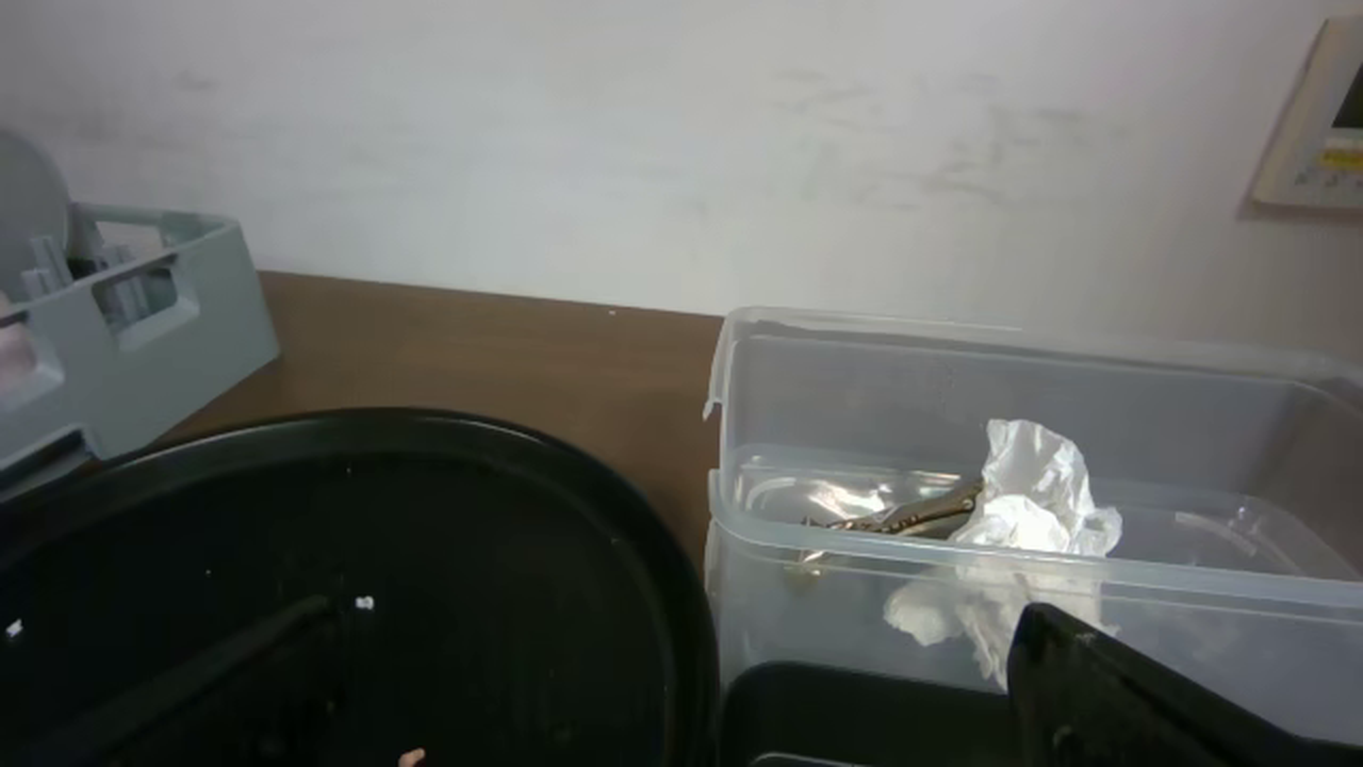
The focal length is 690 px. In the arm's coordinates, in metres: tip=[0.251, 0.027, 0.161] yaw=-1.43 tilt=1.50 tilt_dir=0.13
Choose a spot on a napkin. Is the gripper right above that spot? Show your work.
Napkin: at (1023, 501)
Spot straight below the gripper: below the picture
Error right in the picture ≈ 0.149 m
Error up in the picture ≈ 0.164 m
Picture right, in the arm's axes = (cos(yaw), sin(yaw)) = (cos(-1.43), sin(-1.43)) = (0.140, -0.990)
Picture up, in the arm's axes = (-sin(yaw), cos(yaw)) = (0.990, 0.140)
Move = error right · picture right + error up · picture up = 0.149 · (0.140, -0.990) + 0.164 · (0.990, 0.140) = (0.183, -0.125) m
Goal = tip + move = (0.251, 0.027) + (0.183, -0.125) = (0.434, -0.098) m
Length of the move = √(0.183² + (-0.125)²) = 0.222 m
Lined up (within 0.02 m)? 0.222 ≥ 0.02, so no
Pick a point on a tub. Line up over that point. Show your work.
Tub: at (1002, 557)
Spot straight below the gripper: below the picture
Error right in the picture ≈ 0.110 m
Error up in the picture ≈ 0.104 m
Picture right, in the arm's axes = (cos(yaw), sin(yaw)) = (cos(-1.43), sin(-1.43)) = (0.140, -0.990)
Picture up, in the arm's axes = (-sin(yaw), cos(yaw)) = (0.990, 0.140)
Move = error right · picture right + error up · picture up = 0.110 · (0.140, -0.990) + 0.104 · (0.990, 0.140) = (0.118, -0.094) m
Goal = tip + move = (0.251, 0.027) + (0.118, -0.094) = (0.369, -0.067) m
Length of the move = √(0.118² + (-0.094)²) = 0.151 m
Lined up already (within 0.02 m)? 0.151 ≥ 0.02, so no
